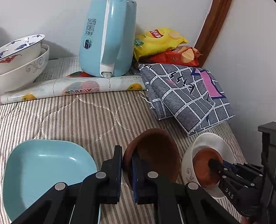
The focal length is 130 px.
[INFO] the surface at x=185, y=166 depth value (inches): 7
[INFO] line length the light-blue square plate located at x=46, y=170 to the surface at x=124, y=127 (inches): 6
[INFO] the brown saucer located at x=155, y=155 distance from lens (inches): 6
